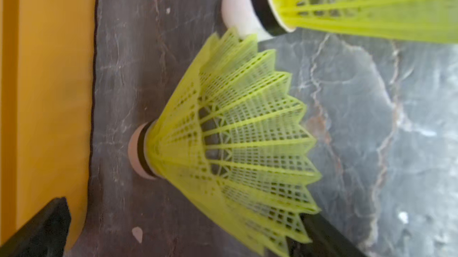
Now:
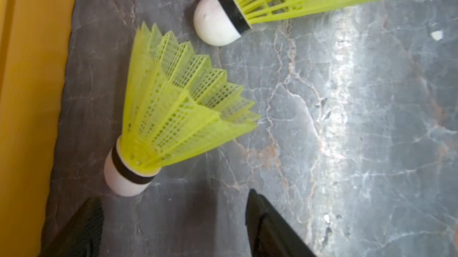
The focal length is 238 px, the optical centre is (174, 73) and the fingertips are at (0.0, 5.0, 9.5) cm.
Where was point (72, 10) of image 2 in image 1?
out of view
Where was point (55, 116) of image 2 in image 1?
[85, 85]
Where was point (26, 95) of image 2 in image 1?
[46, 63]
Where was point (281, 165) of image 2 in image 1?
[332, 141]
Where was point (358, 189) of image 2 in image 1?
out of view
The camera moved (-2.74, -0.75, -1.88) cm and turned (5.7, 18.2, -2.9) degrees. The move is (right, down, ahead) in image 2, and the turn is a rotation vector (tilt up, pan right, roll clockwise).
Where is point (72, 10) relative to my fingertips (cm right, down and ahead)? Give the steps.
In image 1: out of view, so can't triangulate
Depth ≈ 14.6 cm
Right of the camera ≈ -6.3 cm
Down from the camera ≈ -3.6 cm
Offset = (right, down, depth) - fingertips = (-6.3, -3.6, 14.6) - (0.0, 5.0, 9.5) = (-6.3, -8.6, 5.1) cm
Would closing now pinch that exact spot? no
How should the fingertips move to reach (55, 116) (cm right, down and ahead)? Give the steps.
In image 1: (85, 85)
Lens distortion: small
Without the rotation = (85, 85) rotated by (-5.7, -18.2, 2.9) degrees = (-20, 106)
Disparity in x = -20 - 55 = -75 px
Pixels from centre = -20 - 174 = -194 px
Depth = (focal length × move right - pixels from centre × move ahead) / disparity = (238 × (-2.74) - (-194) × (-1.88)) / (-75) = (-652.12 - 364.72) / (-75) = -1016.84 / (-75) = 13.6 cm
Right of the camera ≈ -6.9 cm
Down from the camera ≈ 2.3 cm
Offset = (right, down, depth) - fingertips = (-6.9, 2.3, 13.6) - (0.0, 5.0, 9.5) = (-6.9, -2.7, 4.1) cm
Would closing now pinch that exact spot? no
